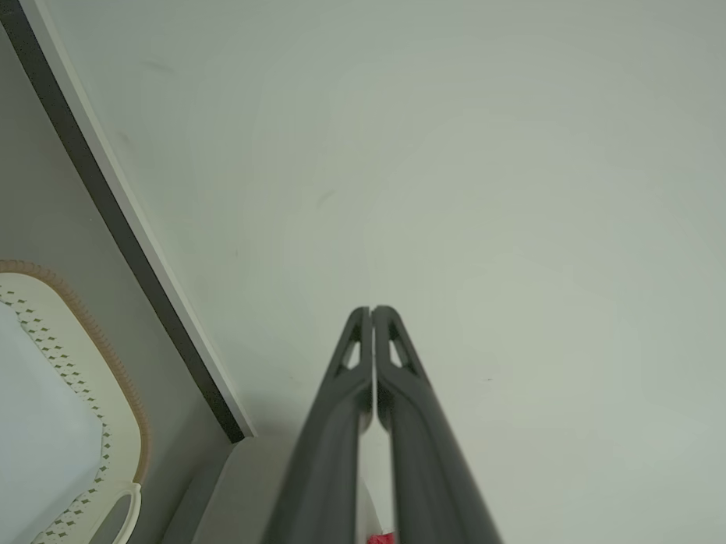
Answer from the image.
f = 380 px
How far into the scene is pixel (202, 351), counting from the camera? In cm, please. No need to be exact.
~74 centimeters

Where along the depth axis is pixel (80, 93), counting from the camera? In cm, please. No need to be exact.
~53 centimeters

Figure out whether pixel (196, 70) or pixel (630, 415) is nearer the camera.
Pixel (196, 70)

